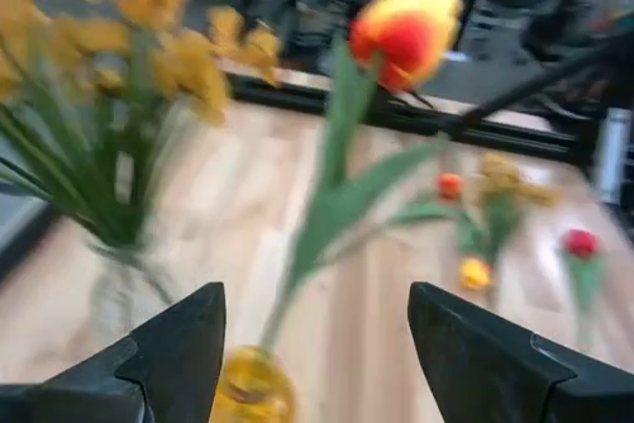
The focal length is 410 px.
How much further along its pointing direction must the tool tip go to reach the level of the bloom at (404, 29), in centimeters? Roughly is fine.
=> 7 centimeters
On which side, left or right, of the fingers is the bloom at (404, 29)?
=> right
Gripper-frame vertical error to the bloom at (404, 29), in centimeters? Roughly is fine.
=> up: 7 centimeters
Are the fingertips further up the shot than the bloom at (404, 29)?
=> no
